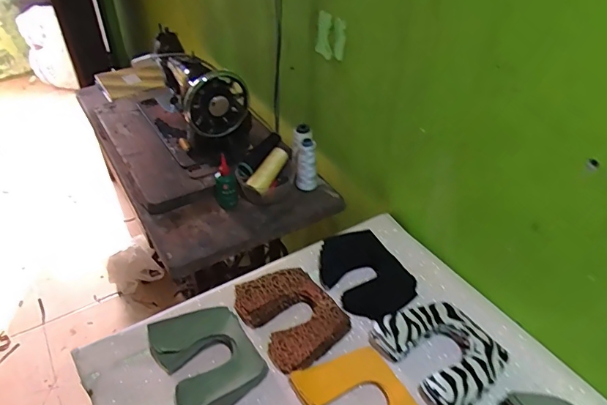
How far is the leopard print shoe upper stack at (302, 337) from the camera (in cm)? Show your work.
Opposite edges: (245, 281), (309, 366)
Real size ≈ 16.6 cm
Size in the image = √((309 − 245)² + (366 − 281)²) = 106 px
Focal length ≈ 460 px
Distance from the camera = focal length × real size ÷ size in the image = 460 × 16.6 ÷ 106 = 72.0 cm
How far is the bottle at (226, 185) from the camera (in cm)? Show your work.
Opposite edges: (222, 154), (229, 210)
Real size ≈ 11.3 cm
Size in the image = √((229 − 222)² + (210 − 154)²) = 56 px
Distance from the camera = focal length × real size ÷ size in the image = 460 × 11.3 ÷ 56 = 92.8 cm
